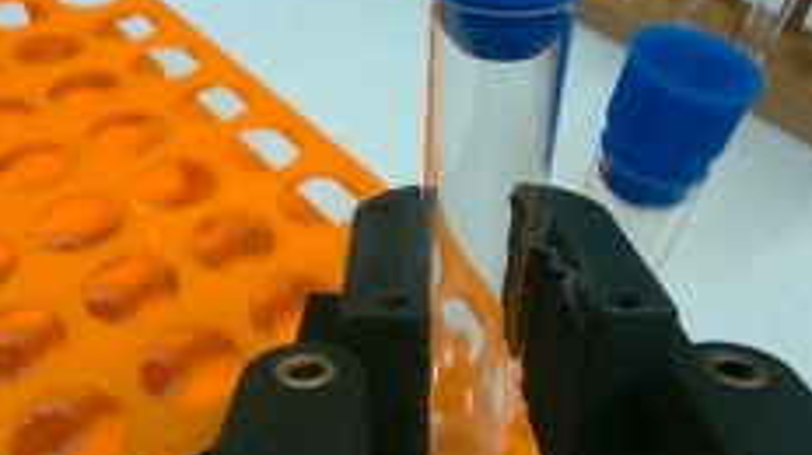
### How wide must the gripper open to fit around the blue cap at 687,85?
14 mm

